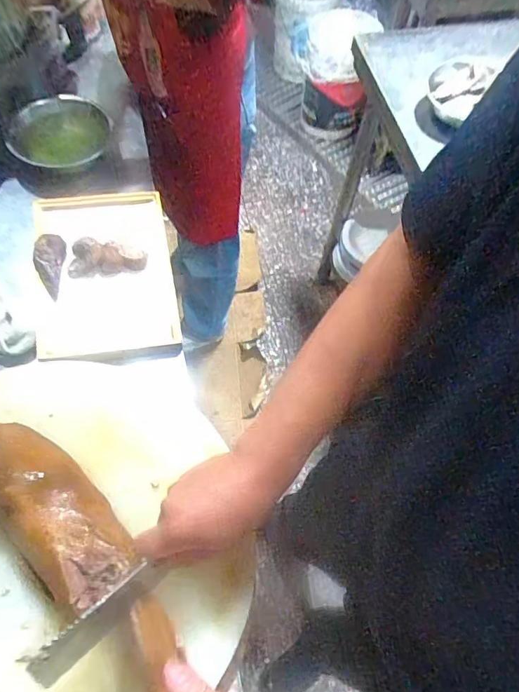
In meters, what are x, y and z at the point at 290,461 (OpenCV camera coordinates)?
(0.027, 0.108, 0.419)

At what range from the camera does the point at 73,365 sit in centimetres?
59.5

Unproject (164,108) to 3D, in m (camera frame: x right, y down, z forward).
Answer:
(-0.240, -0.564, 1.250)

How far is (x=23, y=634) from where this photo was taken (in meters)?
0.417

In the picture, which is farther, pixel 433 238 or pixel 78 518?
pixel 78 518

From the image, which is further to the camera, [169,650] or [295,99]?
[295,99]

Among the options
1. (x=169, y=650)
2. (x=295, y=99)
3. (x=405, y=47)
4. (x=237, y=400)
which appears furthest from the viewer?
(x=295, y=99)

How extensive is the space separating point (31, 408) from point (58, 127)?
0.731 metres

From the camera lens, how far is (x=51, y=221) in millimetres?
862

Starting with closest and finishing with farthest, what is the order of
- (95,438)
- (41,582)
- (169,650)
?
1. (169,650)
2. (41,582)
3. (95,438)

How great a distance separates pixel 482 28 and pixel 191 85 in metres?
0.732

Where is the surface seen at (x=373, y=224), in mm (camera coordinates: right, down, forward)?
(351, -361, 1608)

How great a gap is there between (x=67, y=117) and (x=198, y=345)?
71.6 centimetres

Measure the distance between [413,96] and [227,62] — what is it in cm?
43.2

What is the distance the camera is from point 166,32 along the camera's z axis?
1.058m

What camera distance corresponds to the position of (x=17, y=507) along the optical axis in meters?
0.447

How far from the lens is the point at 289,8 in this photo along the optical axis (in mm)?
2105

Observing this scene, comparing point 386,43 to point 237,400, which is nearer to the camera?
point 386,43

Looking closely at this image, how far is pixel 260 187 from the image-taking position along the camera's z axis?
6.534ft

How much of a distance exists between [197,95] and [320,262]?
2.489 ft

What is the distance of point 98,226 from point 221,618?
70.6 cm

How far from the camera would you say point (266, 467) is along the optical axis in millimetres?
414

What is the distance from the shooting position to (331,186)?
2038mm
